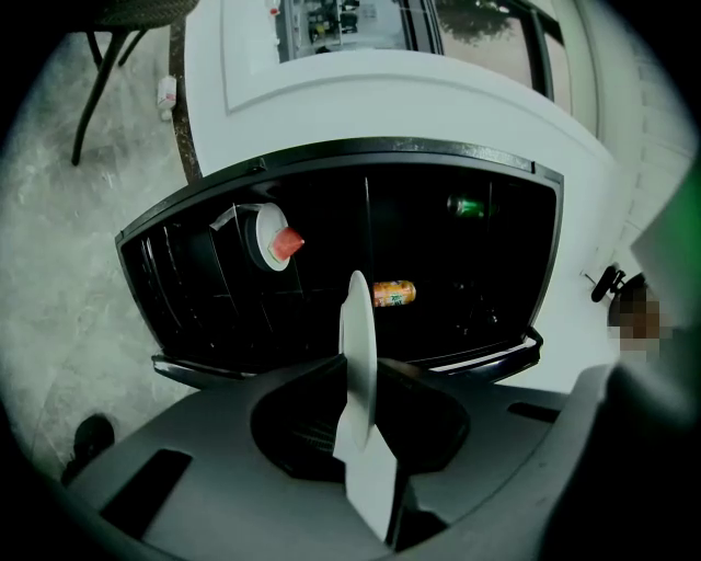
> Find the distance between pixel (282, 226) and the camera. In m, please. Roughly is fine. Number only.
0.37
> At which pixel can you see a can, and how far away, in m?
(393, 293), 0.39 m
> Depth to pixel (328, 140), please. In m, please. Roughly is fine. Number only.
0.15
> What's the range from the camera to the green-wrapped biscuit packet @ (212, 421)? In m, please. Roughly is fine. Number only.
can't see any green-wrapped biscuit packet
